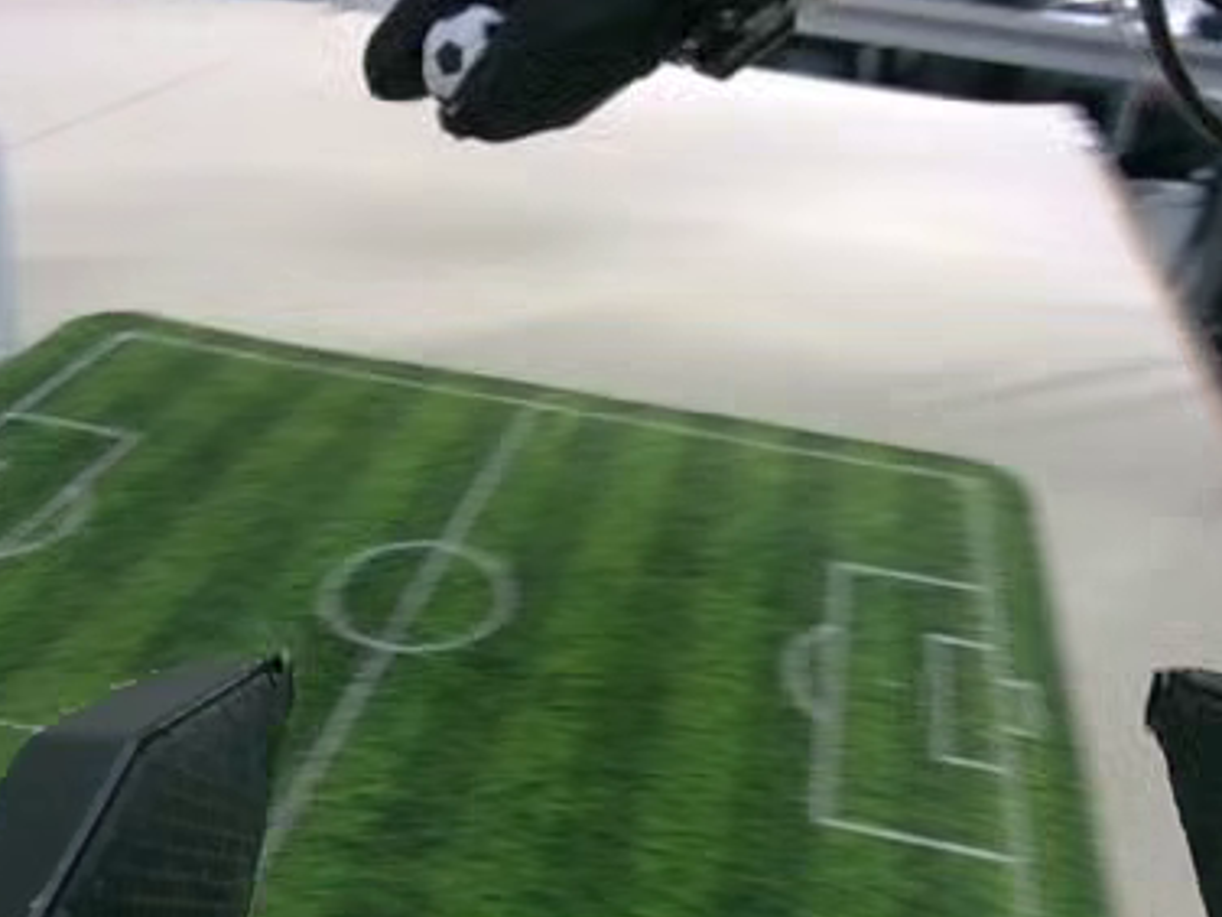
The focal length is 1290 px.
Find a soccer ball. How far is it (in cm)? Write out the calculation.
Position in the image: (459, 37)
Opposite edges: (427, 86), (481, 8)
Size in pixels = √((481 - 427)² + (86 - 8)²) = 95 px
Physical size ≈ 2.0 cm
Depth = focal length × physical size / size in pixels = 1290 × 2.0 / 95 = 27.2 cm
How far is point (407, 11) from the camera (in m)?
0.295
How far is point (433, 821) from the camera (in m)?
0.185
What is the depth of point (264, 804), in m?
0.101
